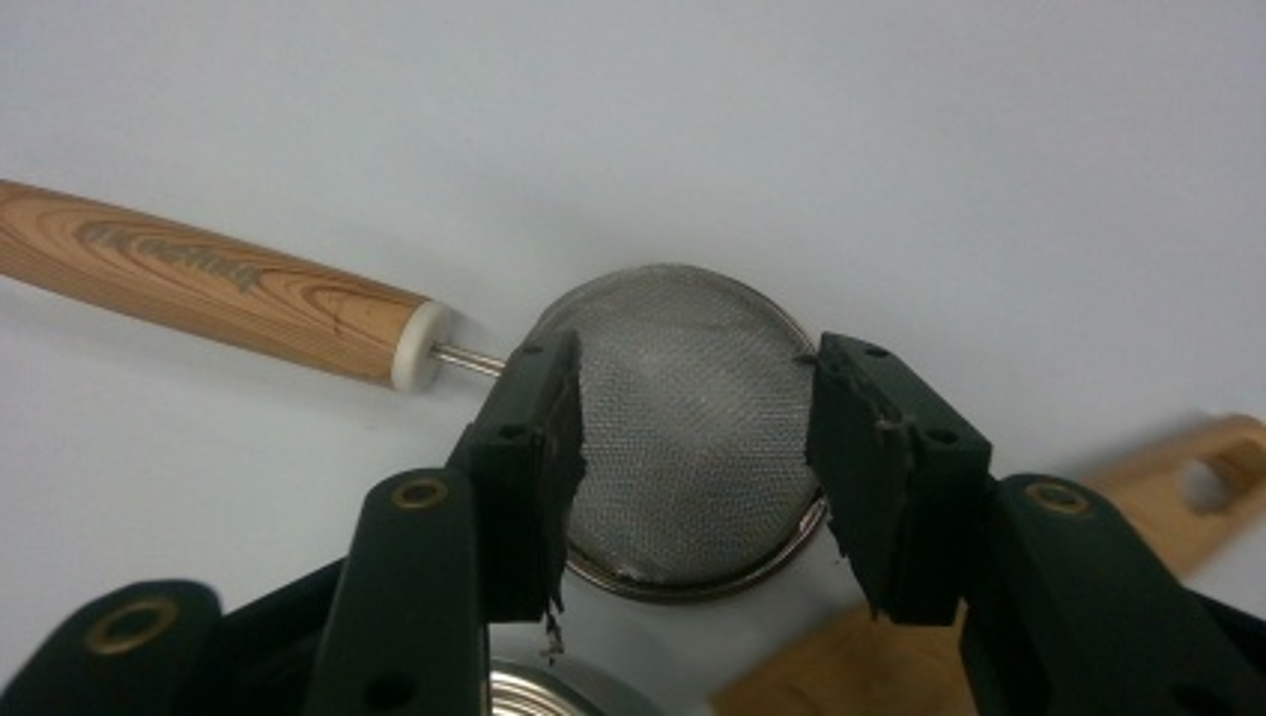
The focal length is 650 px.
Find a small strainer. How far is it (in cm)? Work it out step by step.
Position in the image: (697, 508)
Opposite edges: (657, 267), (718, 596)
Span in pixels = sqrt((718 - 657)**2 + (596 - 267)**2) = 335 px
Real span ~ 6.4 cm
Depth = focal length * real span / span in pixels = 650 * 6.4 / 335 = 12.4 cm
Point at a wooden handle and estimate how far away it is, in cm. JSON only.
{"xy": [873, 648], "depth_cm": 10.4}
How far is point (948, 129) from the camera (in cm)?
16.4
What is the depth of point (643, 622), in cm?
11.5
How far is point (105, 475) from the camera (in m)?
0.133
